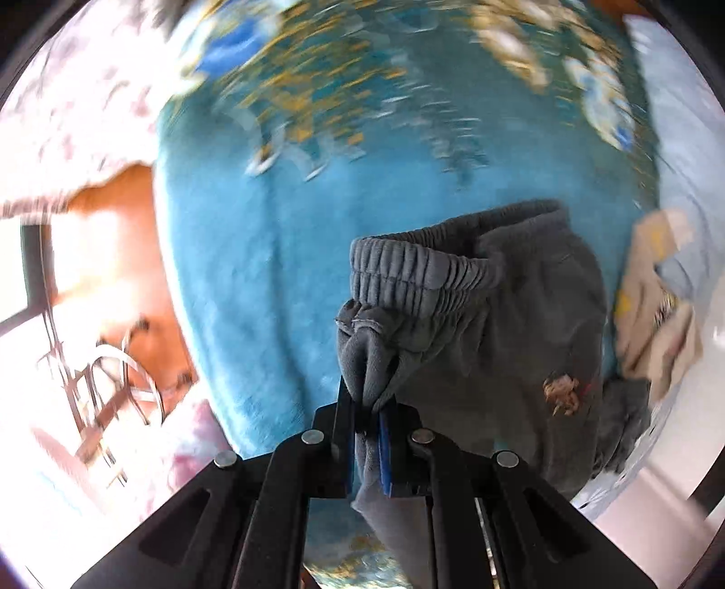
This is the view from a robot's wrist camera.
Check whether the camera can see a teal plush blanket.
yes

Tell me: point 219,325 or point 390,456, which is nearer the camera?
point 390,456

